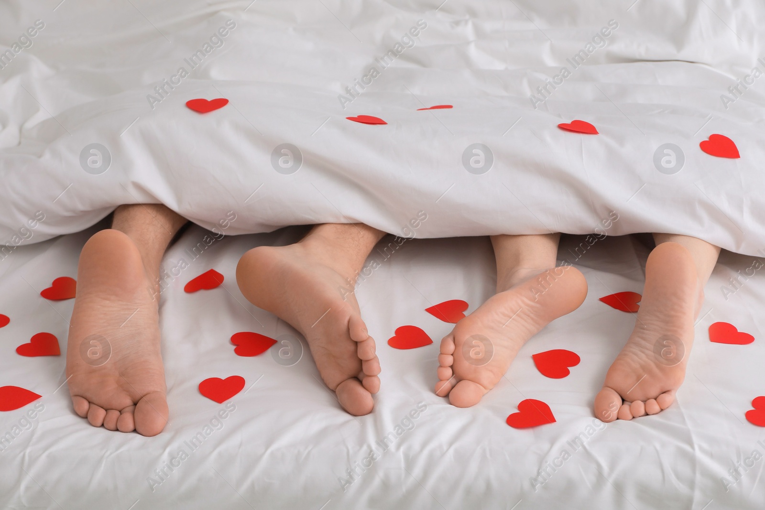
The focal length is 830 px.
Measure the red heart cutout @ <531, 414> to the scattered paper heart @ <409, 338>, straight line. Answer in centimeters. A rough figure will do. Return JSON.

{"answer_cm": 20}

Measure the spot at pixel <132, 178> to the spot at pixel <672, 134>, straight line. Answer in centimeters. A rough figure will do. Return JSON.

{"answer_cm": 73}

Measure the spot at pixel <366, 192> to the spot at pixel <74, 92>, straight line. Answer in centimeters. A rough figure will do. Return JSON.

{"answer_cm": 64}

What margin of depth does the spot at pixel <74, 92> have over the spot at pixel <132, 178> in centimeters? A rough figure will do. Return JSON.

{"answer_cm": 35}

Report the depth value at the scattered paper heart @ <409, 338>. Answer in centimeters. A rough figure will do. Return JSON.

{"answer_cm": 106}

